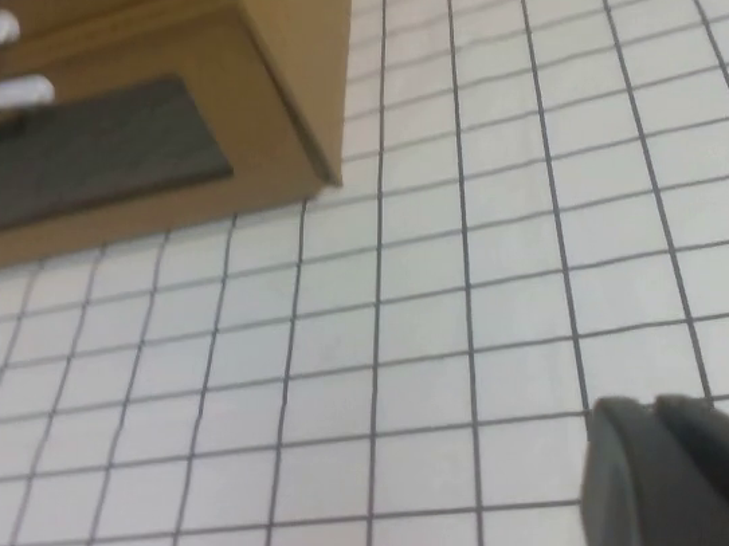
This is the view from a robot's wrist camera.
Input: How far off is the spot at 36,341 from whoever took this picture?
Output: Looks like 49.7 cm.
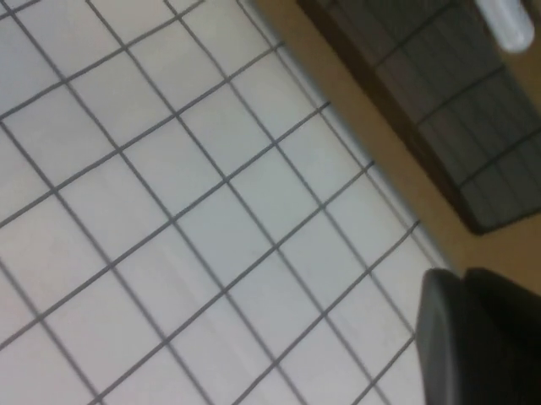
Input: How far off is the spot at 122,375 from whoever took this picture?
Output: Looks like 26.2 cm.
